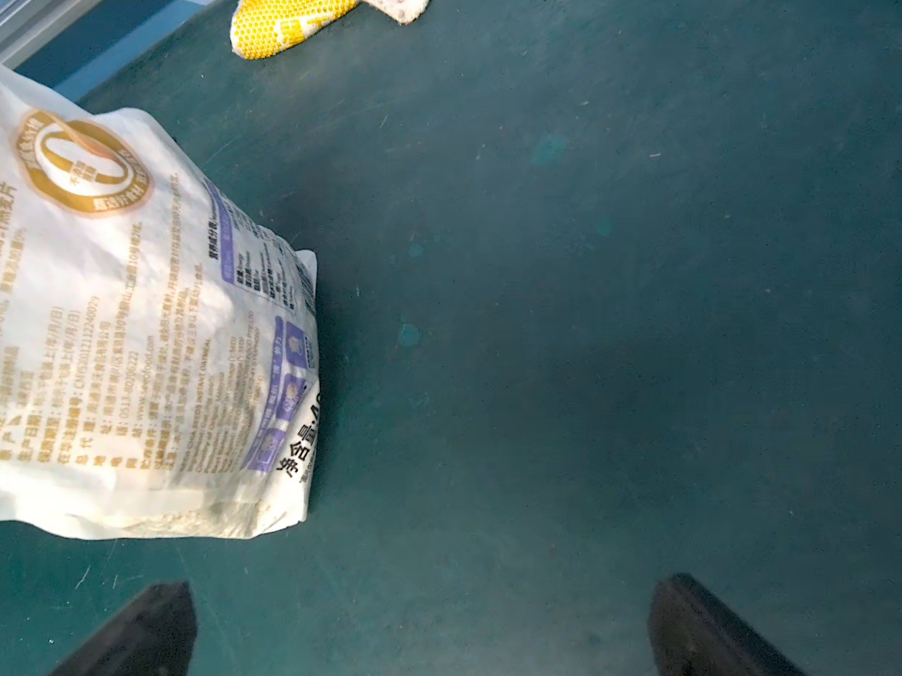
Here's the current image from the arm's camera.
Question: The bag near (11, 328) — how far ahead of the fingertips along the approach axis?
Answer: Around 0.068m forward.

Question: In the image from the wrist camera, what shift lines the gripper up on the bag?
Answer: Roughly 0.118m left and 0.027m up.

